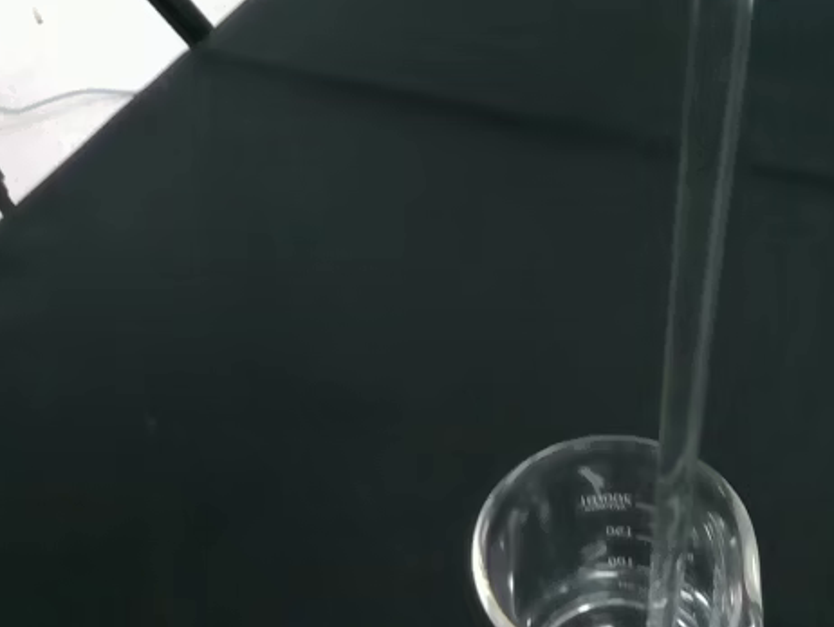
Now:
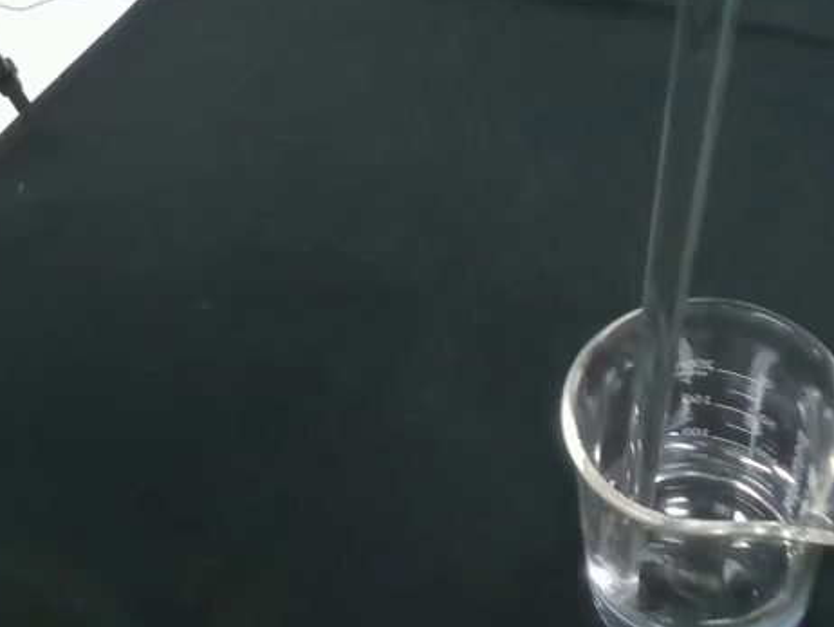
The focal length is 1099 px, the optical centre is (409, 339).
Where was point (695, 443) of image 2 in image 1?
[620, 572]
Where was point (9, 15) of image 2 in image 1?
[3, 117]
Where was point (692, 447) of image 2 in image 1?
[617, 575]
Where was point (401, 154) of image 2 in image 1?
[351, 272]
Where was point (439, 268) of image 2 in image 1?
[383, 387]
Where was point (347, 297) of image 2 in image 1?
[292, 416]
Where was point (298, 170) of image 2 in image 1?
[250, 289]
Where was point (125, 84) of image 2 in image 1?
[87, 203]
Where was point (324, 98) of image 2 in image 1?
[278, 217]
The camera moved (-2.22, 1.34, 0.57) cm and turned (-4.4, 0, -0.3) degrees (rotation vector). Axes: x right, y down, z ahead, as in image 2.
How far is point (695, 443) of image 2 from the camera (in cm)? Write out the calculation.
Same point in image 1: (620, 572)
Lens distortion: small
With the camera's turn undone = (620, 572) rotated by (4.4, 0, 0.3) degrees = (616, 486)
Parallax in x = 616 − 695 = -79 px
Pixels from centre = 616 − 409 = 207 px
Depth = (focal length × move right − pixels from centre × move ahead) ÷ parallax = (1099 × (-2.22) − 207 × 0.57) ÷ (-79) = (-2439.78 − 117.99) ÷ (-79) = -2557.77 ÷ (-79) = 32.4 cm
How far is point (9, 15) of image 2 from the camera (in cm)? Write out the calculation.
Same point in image 1: (3, 117)
Lens distortion: small
With the camera's turn undone = (3, 117) rotated by (4.4, 0, 0.3) degrees = (-3, 25)
Parallax in x = -3 − 9 = -12 px
Pixels from centre = -3 − 409 = -412 px
Depth = (focal length × move right − pixels from centre × move ahead) ÷ parallax = (1099 × (-2.22) − (-412) × 0.57) ÷ (-12) = (-2439.78 − (-234.84)) ÷ (-12) = -2204.94 ÷ (-12) = 183.7 cm
